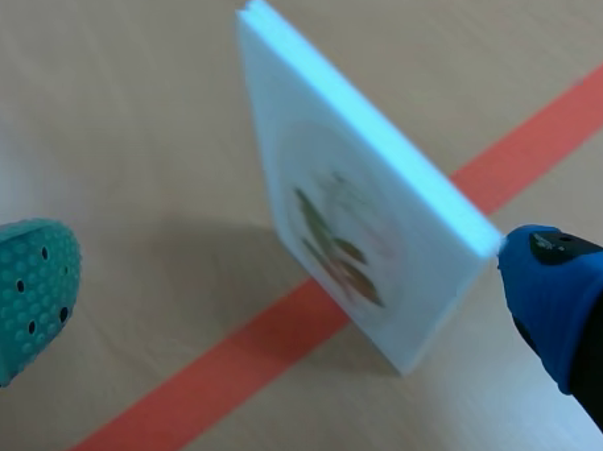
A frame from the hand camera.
How much distance separates the camera from the card at (356,227)? Reply in plain English.

I'd estimate 11.0 cm.

Is the point at (457,45) farther from the camera than the point at (49,413), or is it the other way around? Reply in plain English.

The more distant is the point at (457,45).

If I'm looking through this camera, how far away is the point at (403,313)? Reply in plain English.

Around 12.3 cm.

Guess how far the point at (246,315) is from the lens. Reply in plain English.

It's about 17.7 cm away.

What distance separates the point at (153,375) from the camera? Reply in plain English.

17.2 cm, roughly.

